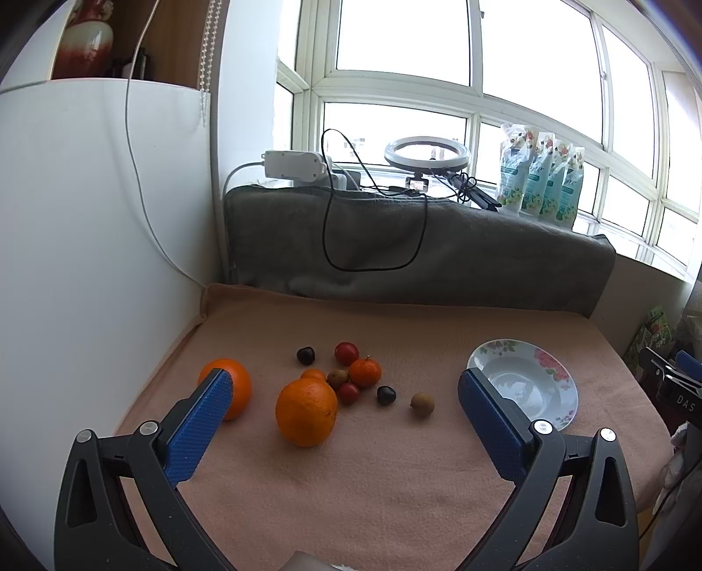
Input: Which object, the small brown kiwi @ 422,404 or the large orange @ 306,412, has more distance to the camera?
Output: the small brown kiwi
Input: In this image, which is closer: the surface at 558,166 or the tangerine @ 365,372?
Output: the tangerine @ 365,372
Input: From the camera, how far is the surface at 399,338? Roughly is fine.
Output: approx. 41 centimeters
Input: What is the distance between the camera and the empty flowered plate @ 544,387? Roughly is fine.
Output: approx. 30 centimeters
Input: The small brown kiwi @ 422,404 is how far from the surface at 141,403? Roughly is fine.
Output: approx. 35 centimeters
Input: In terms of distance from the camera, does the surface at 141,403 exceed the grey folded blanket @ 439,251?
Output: nope
